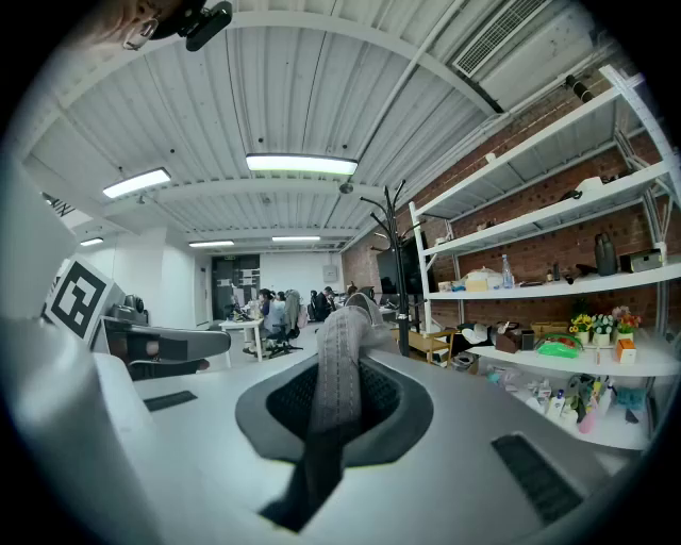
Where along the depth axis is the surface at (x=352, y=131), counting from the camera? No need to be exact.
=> 1.5 meters.
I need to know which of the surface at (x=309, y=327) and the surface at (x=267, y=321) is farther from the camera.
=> The surface at (x=309, y=327).
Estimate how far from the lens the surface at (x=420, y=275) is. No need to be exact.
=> 1.8 meters.
